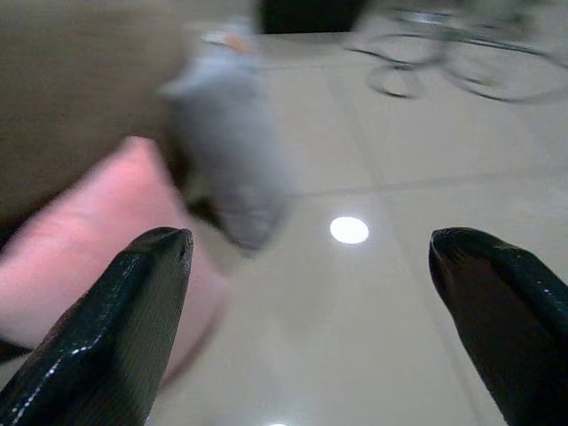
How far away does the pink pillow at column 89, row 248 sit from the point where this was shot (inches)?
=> 15.3 inches.
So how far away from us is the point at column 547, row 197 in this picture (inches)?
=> 34.8 inches.
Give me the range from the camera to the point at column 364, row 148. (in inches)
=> 38.1 inches.
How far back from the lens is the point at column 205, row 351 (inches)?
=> 25.3 inches.
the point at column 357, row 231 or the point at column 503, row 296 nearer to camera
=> The point at column 503, row 296.
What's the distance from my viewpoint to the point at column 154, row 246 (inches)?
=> 3.1 inches.
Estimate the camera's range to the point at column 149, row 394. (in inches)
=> 2.9 inches.
